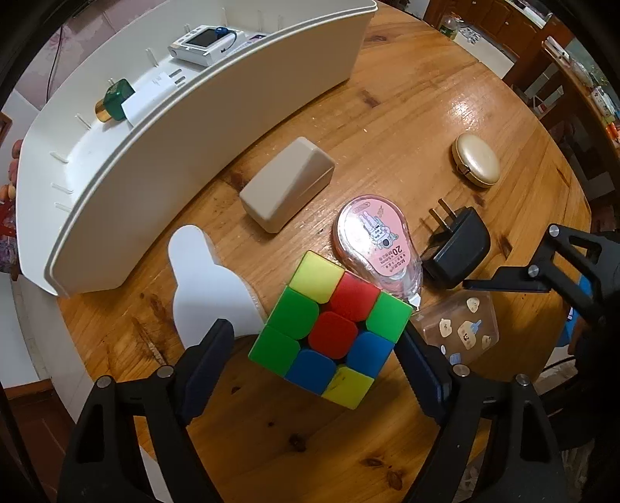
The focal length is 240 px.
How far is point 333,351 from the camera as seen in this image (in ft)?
0.308

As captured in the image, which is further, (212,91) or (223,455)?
(223,455)

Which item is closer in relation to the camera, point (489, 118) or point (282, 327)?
point (282, 327)

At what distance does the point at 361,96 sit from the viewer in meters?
0.175

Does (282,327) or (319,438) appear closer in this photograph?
(282,327)

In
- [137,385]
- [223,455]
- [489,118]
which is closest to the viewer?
[137,385]

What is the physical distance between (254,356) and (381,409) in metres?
0.109

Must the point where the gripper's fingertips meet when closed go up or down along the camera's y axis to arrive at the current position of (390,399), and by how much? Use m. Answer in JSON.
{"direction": "down", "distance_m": 0.064}

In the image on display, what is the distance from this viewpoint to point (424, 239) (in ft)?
0.516

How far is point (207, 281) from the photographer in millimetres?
130

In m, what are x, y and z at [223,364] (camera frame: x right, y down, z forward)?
(-0.039, 0.047, 0.093)

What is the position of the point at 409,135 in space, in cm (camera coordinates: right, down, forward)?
(8.4, -10.6, 17.0)

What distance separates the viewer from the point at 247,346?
145mm

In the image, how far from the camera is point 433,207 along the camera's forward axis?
0.529 ft

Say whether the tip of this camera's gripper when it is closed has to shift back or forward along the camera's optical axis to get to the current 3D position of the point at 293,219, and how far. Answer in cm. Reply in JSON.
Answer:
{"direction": "forward", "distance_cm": 2.7}

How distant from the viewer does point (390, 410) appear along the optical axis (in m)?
0.139

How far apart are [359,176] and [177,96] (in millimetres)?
130

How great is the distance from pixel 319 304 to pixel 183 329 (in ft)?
0.285

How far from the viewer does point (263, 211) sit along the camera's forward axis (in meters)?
0.123

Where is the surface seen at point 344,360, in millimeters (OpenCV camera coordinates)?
(14, 43, 94)

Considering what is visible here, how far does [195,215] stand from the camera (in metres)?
0.156

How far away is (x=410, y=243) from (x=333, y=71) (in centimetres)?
14.9

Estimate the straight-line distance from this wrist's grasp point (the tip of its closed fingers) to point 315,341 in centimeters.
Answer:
3.6

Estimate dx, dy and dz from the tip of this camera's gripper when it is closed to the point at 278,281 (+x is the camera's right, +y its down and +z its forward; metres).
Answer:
(-0.020, -0.020, 0.021)

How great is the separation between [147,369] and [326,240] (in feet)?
0.558

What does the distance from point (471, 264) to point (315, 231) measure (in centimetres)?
10.8

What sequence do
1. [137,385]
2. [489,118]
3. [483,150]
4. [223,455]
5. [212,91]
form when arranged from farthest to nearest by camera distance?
[489,118] > [483,150] > [223,455] > [212,91] > [137,385]
